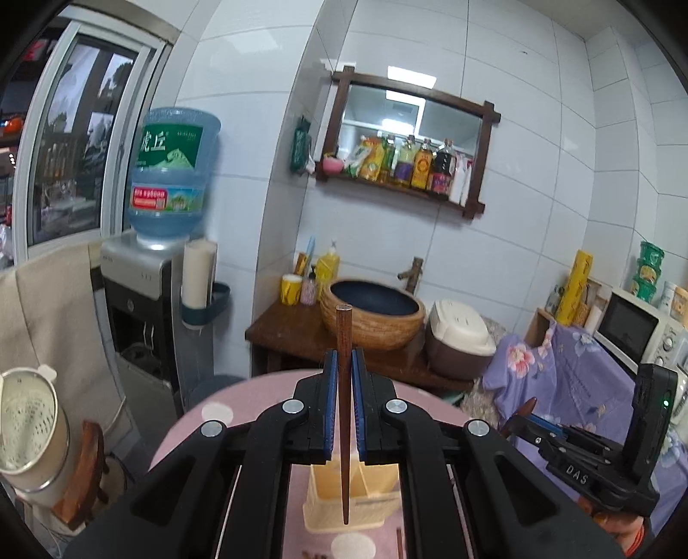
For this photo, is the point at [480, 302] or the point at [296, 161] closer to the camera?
the point at [296, 161]
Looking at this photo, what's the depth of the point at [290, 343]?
81.3cm
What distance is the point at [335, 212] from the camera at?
113.4cm
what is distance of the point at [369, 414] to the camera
7.6cm
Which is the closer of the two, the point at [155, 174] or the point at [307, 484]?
the point at [307, 484]
